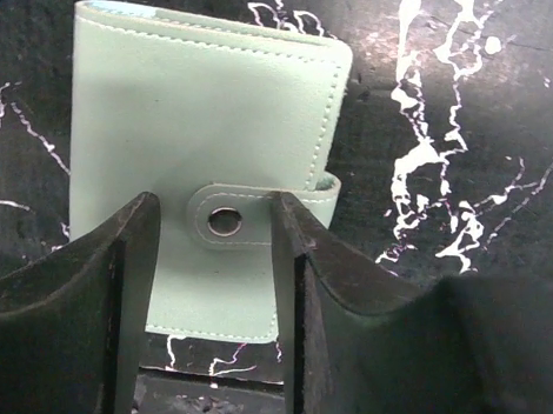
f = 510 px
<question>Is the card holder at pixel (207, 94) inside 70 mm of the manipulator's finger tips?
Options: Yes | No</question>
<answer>Yes</answer>
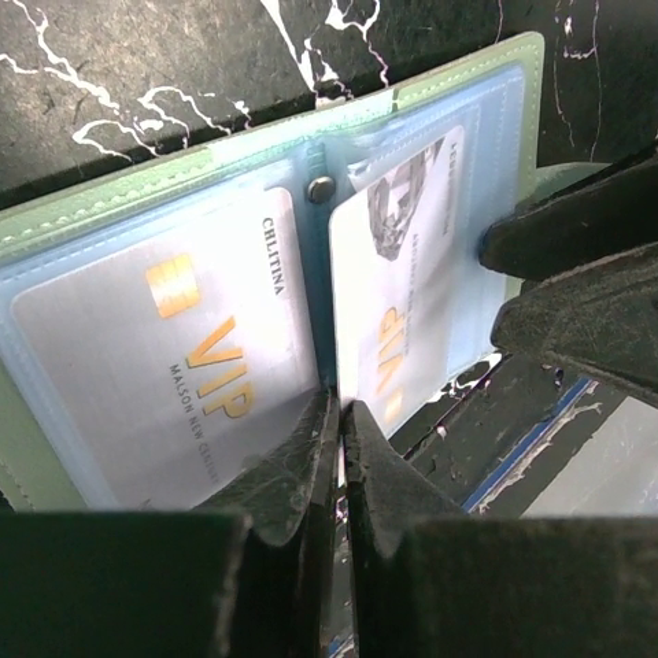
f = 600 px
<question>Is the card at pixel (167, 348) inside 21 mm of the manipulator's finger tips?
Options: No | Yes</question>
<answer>No</answer>
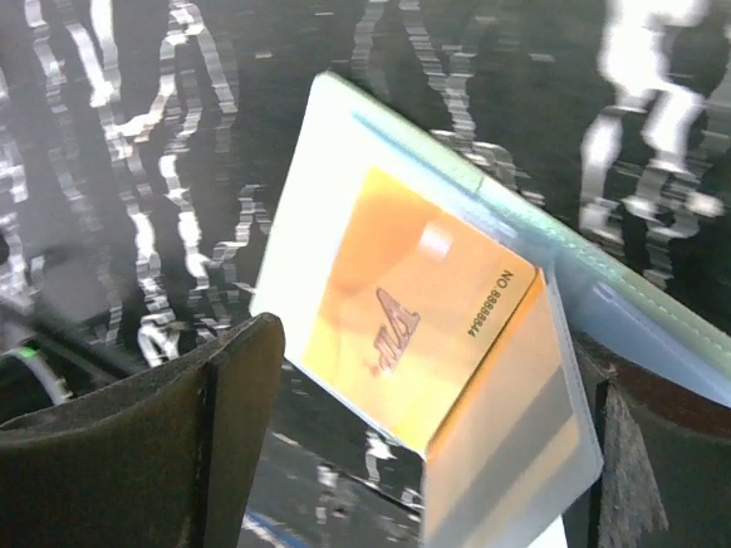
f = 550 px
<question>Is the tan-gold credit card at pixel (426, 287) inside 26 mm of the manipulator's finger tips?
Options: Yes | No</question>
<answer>Yes</answer>
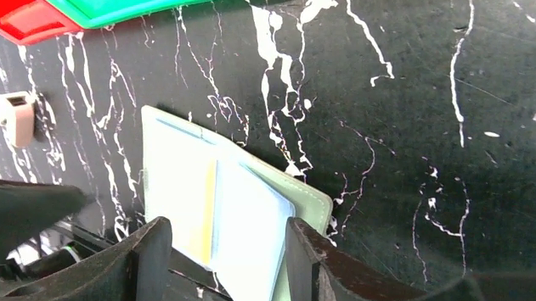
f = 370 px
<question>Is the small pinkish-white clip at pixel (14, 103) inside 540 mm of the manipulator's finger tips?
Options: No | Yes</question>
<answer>Yes</answer>
